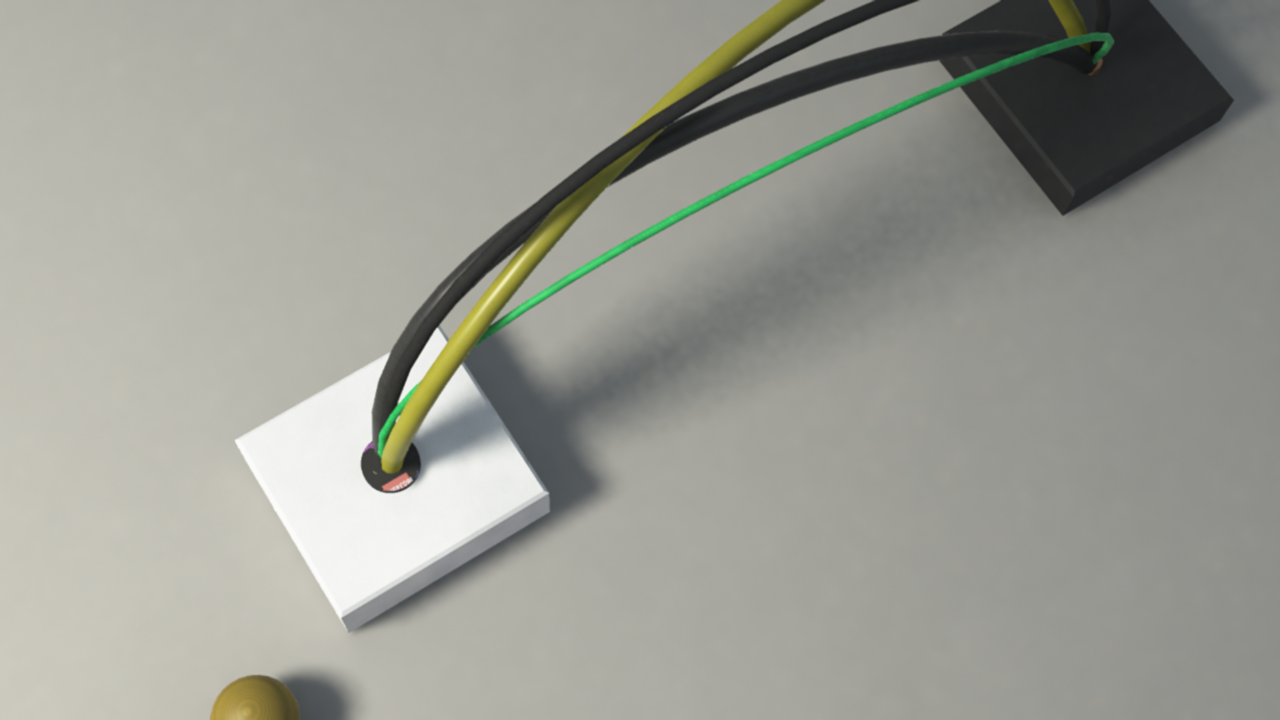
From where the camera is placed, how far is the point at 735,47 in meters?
0.806

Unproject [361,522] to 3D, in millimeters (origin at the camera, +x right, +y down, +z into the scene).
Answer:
(-139, 81, 902)

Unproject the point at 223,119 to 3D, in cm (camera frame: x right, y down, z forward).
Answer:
(-23.5, -13.6, 102.3)

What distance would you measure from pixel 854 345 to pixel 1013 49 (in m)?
0.179

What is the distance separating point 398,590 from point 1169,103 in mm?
504

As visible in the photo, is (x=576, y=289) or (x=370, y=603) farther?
(x=576, y=289)

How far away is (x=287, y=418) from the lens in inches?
36.24

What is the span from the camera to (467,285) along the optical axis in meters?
0.796

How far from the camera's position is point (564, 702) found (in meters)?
0.910

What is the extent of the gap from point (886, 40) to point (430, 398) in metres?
0.387

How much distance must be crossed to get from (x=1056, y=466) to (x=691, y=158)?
10.40 inches

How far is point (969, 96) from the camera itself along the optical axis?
1.041 metres

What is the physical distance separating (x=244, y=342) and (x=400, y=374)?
17.6 centimetres

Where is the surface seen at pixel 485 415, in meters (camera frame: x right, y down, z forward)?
(-0.079, 0.028, 0.925)

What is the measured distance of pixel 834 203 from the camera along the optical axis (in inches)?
40.04

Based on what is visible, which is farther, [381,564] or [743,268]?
[743,268]

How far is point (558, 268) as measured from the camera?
99.7 cm

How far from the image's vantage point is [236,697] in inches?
34.04

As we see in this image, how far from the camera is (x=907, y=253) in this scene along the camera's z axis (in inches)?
39.66

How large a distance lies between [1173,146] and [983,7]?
0.138m
